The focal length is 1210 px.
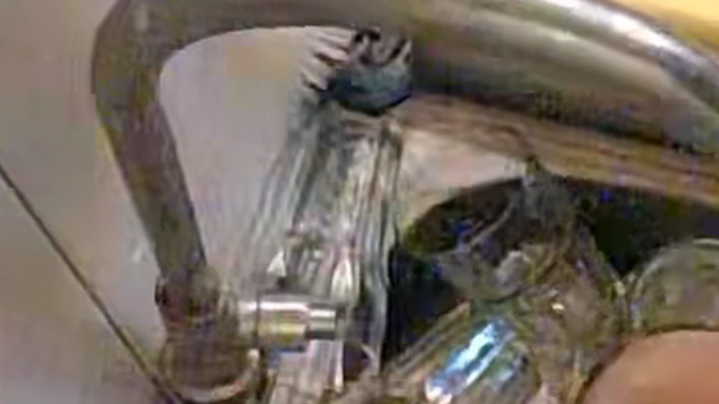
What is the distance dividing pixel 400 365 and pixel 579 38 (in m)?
0.433

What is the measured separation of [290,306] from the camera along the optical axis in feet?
1.666

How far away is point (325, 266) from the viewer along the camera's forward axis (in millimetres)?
644

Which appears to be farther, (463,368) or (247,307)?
(463,368)

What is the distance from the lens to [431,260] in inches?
25.54

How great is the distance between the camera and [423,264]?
64.9 centimetres

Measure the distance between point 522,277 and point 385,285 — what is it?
75mm

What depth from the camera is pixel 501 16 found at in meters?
0.236

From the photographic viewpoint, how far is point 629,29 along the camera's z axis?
0.237 meters

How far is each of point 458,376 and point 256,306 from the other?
0.613ft

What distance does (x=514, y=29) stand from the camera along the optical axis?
0.237 meters

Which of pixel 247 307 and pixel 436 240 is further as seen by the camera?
pixel 436 240

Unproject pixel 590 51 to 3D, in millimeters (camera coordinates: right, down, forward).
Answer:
(45, -30, 236)

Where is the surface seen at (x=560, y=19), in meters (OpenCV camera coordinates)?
(0.039, -0.036, 0.235)

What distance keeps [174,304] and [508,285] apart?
0.789ft

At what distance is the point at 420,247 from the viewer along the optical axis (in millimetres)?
646

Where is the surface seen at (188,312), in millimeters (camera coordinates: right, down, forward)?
(-66, 43, 475)

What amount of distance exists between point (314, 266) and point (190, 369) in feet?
0.361

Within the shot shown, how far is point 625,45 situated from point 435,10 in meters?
0.038

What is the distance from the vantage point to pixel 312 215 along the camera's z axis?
0.636 metres
